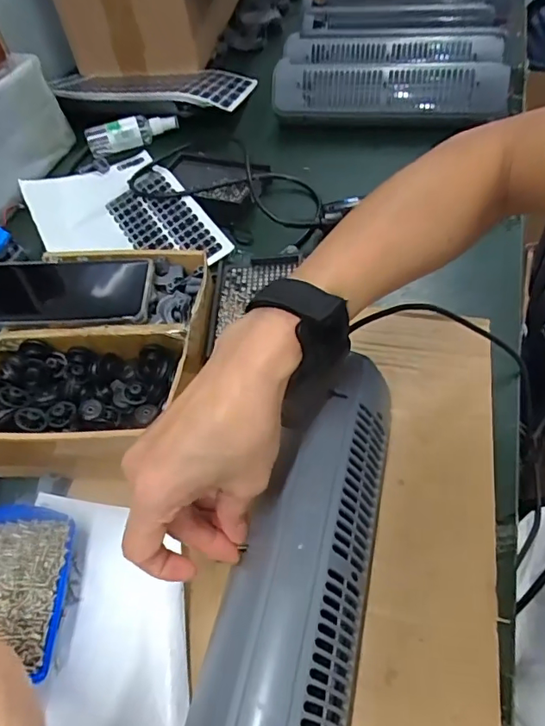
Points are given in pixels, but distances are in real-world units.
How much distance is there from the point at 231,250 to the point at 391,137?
12.23 inches

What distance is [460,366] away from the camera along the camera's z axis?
1.506 feet

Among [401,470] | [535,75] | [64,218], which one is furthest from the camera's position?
[535,75]

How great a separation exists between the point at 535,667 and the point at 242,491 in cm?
24.2

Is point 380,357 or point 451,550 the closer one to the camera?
point 451,550

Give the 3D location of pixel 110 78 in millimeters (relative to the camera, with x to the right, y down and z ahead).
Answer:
(-270, -476, 857)

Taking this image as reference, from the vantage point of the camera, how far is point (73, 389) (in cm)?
42.2

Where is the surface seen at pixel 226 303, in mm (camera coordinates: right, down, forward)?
(-46, -60, 512)

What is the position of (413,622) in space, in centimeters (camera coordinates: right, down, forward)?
(9.1, 16.8, 33.2)

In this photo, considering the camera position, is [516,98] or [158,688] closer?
[158,688]

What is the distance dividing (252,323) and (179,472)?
86mm

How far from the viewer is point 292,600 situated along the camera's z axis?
10.86 inches

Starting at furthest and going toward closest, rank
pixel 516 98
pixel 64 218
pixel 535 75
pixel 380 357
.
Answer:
pixel 535 75, pixel 516 98, pixel 64 218, pixel 380 357

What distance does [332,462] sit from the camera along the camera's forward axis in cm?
32.6

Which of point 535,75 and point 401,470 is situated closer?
point 401,470

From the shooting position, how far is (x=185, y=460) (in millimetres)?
257

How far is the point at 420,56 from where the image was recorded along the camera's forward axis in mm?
775

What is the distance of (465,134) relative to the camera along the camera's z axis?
33.9 centimetres

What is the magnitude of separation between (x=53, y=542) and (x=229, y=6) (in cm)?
94.9

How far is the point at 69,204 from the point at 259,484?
545 millimetres

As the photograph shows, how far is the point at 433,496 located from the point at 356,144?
51.6 centimetres

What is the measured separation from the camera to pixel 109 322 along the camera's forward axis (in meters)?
0.44

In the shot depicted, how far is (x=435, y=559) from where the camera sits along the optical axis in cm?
35.3
